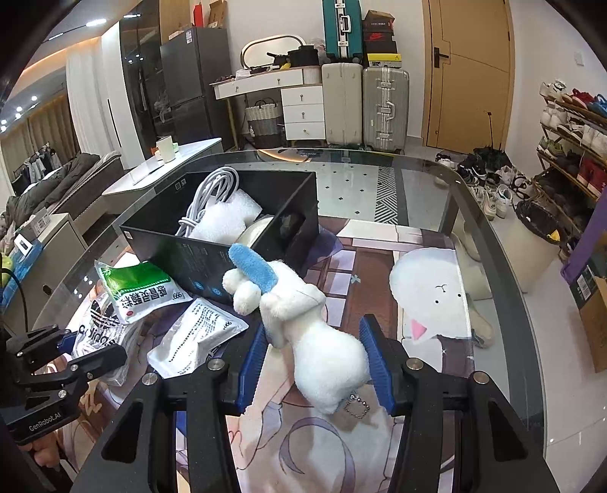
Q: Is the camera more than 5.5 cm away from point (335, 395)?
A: Yep.
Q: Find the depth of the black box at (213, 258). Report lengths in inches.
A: 5.9 in.
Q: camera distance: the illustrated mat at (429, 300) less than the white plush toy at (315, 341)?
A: Nope.
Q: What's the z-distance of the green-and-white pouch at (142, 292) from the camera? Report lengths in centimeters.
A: 15.6 cm.
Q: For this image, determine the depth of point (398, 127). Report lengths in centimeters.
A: 145.8 cm.
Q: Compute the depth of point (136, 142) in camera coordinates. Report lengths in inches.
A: 80.6 in.
